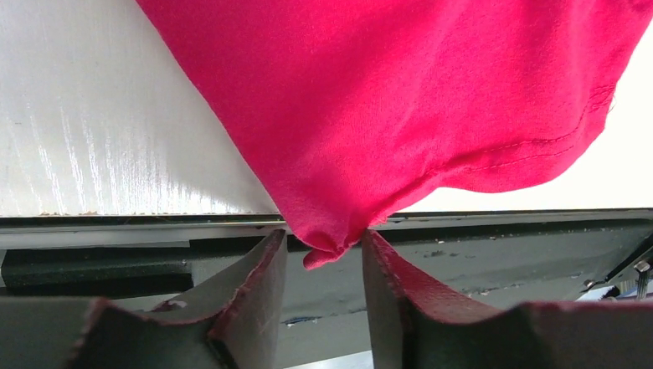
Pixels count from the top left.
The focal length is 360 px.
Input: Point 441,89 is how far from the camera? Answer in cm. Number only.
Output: 13.2
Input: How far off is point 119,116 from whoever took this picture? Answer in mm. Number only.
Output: 104
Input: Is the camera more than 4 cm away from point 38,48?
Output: Yep.
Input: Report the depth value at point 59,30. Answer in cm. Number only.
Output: 8.6
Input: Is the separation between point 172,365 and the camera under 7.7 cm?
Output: Yep.
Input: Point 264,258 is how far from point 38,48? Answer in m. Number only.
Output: 0.076
